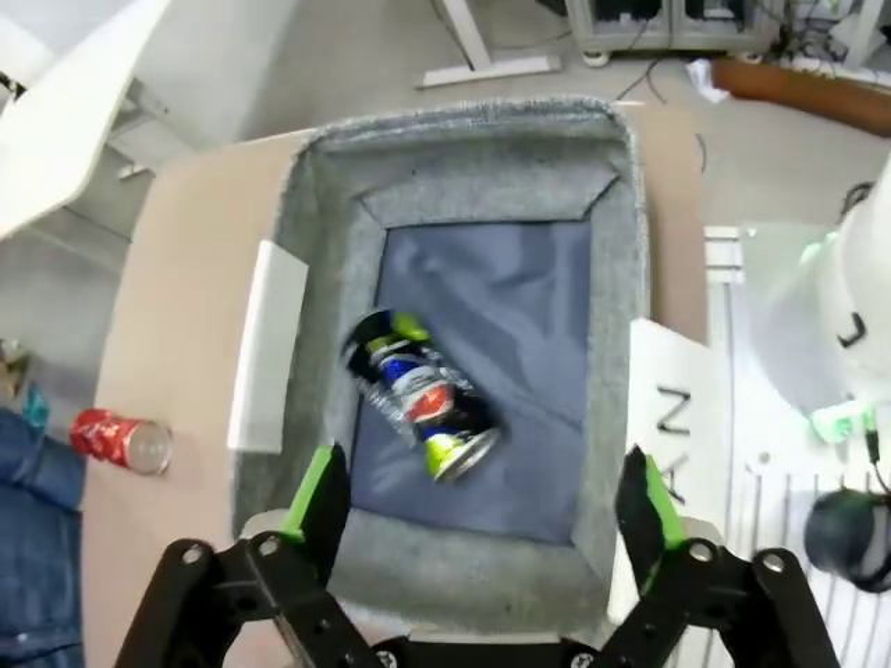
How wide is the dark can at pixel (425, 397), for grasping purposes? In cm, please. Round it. Best guess: 5 cm.
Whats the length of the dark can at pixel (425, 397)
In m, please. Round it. I'd guess 0.11 m.
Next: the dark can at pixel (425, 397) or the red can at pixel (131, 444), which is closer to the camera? The dark can is nearer the lens.
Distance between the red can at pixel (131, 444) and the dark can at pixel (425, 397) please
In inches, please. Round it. Just about 11 in.
